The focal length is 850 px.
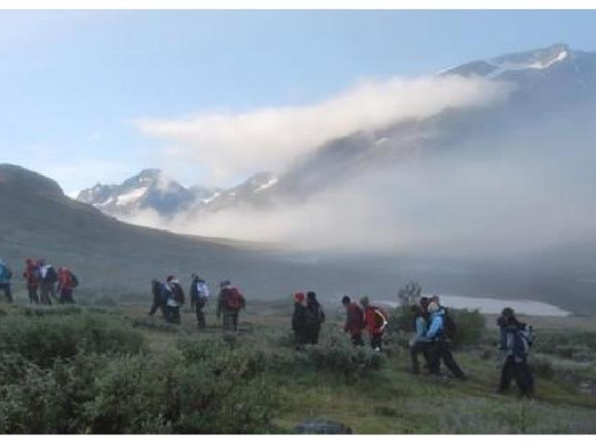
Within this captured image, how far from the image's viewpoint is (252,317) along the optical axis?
28.8 m

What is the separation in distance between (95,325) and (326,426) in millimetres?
5076

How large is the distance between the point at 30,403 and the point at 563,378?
41.3 feet

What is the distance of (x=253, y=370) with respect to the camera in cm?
1242

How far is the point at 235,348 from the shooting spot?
45.0 ft

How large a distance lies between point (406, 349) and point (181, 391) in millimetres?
11601

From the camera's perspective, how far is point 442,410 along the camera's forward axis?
11.6m

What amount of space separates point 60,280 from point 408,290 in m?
16.1

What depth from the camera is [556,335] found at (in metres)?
28.3

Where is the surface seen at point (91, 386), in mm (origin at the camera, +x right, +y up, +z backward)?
(-1837, -1452, -7540)

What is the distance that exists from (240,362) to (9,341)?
3.53m

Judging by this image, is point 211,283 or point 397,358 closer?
point 397,358

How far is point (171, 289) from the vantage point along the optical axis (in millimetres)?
20614

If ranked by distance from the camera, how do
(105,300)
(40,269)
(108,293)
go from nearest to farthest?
(40,269) → (105,300) → (108,293)

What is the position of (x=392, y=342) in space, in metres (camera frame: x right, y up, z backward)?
(2.12, -2.68, -19.30)

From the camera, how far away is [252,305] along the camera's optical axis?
44766 millimetres

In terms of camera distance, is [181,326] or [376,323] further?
[181,326]

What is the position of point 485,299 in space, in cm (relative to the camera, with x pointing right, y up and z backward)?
(1511, -611, -6911)

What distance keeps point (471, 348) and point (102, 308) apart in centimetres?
972

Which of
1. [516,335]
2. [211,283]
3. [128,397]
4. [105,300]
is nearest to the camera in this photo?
[128,397]

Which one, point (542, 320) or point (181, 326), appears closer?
point (181, 326)

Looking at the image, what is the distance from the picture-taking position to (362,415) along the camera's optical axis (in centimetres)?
1115

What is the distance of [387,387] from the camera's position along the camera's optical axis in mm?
13424
